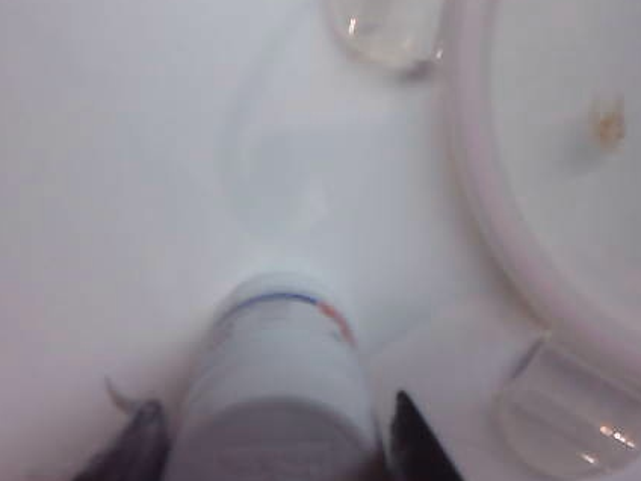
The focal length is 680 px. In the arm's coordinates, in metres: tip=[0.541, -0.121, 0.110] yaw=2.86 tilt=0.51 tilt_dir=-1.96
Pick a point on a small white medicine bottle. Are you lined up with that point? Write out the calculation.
Small white medicine bottle: pixel (283, 392)
Going straight down, the gripper lands at: (279, 425)
Error right in the image ≈ 0.001 m
Error up in the image ≈ 0.004 m
Image right, in the arm's axes = (cos(yaw), sin(yaw)) = (cos(2.86), sin(2.86)) = (-0.961, 0.278)
Image up, in the arm's axes = (-sin(yaw), cos(yaw)) = (-0.278, -0.961)
Move = error right × image right + error up × image up = 0.001 × (-0.961, 0.278) + 0.004 × (-0.278, -0.961) = (-0.002, -0.004) m
Goal = tip + move = (0.541, -0.121) + (-0.002, -0.004) = (0.539, -0.125) m
Distance to move = √((-0.002)² + (-0.004)²) = 0.004 m
Lined up (within 0.02 m)? 0.004 < 0.02, so yes
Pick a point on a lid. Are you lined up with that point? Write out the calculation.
Lid: pixel (638, 88)
Going straight down, the gripper lands at: (279, 425)
Error right in the image ≈ 0.078 m
Error up in the image ≈ 0.054 m
Image right, in the arm's axes = (cos(yaw), sin(yaw)) = (cos(2.86), sin(2.86)) = (-0.961, 0.278)
Image up, in the arm's axes = (-sin(yaw), cos(yaw)) = (-0.278, -0.961)
Move = error right × image right + error up × image up = 0.078 × (-0.961, 0.278) + 0.054 × (-0.278, -0.961) = (-0.090, -0.030) m
Goal = tip + move = (0.541, -0.121) + (-0.090, -0.030) = (0.451, -0.151) m
Distance to move = √((-0.090)² + (-0.030)²) = 0.095 m
Lined up (within 0.02 m)? 0.095 ≥ 0.02, so no
